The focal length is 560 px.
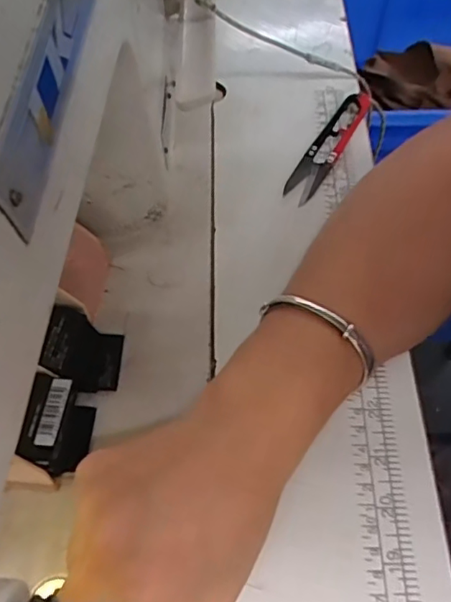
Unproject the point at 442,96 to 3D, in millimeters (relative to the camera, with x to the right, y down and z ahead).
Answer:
(230, -216, 606)

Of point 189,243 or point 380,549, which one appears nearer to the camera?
point 380,549

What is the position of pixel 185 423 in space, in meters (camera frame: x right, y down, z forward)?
(-0.018, 0.055, 0.251)

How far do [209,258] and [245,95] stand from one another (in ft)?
0.50

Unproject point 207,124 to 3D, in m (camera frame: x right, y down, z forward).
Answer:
(-0.014, -0.129, 0.416)

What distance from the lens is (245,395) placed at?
255 millimetres

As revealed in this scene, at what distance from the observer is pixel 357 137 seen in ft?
1.31

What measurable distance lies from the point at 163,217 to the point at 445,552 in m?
0.25

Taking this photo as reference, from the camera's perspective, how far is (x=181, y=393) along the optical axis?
12.24 inches

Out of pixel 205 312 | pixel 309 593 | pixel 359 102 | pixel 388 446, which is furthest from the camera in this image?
pixel 359 102

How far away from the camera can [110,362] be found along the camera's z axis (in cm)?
31.8

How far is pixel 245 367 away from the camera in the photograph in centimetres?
26.6

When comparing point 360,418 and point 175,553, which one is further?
point 360,418

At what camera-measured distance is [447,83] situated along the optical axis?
59.2cm

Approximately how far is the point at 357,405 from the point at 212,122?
234mm

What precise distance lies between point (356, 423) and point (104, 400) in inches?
5.41

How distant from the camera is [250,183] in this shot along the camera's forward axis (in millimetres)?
390

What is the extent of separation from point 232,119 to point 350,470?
265mm

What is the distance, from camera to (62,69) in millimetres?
167

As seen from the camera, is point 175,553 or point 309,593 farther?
point 309,593

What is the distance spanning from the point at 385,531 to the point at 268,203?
0.21 m

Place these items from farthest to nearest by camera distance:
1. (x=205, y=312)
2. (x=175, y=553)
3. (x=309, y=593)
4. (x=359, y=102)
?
1. (x=359, y=102)
2. (x=205, y=312)
3. (x=309, y=593)
4. (x=175, y=553)

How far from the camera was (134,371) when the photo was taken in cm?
31.8
